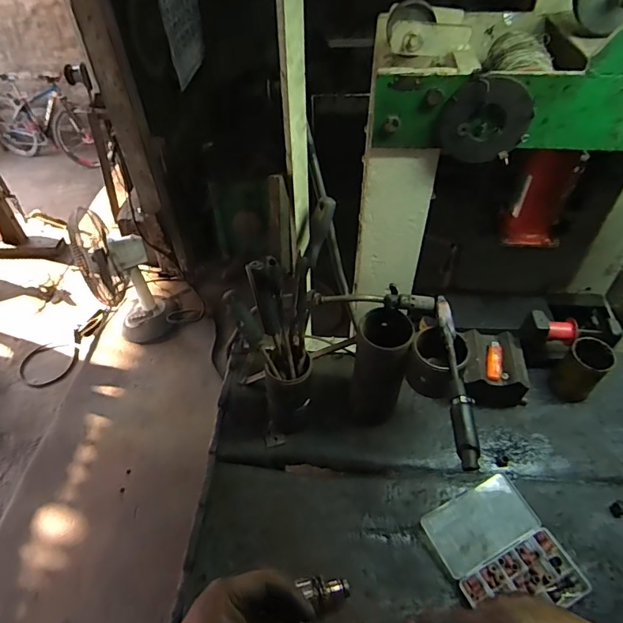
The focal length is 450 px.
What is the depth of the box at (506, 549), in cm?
70.3
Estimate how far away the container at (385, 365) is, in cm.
80.6
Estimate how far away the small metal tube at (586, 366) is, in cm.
86.2
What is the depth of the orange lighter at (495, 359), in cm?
85.7
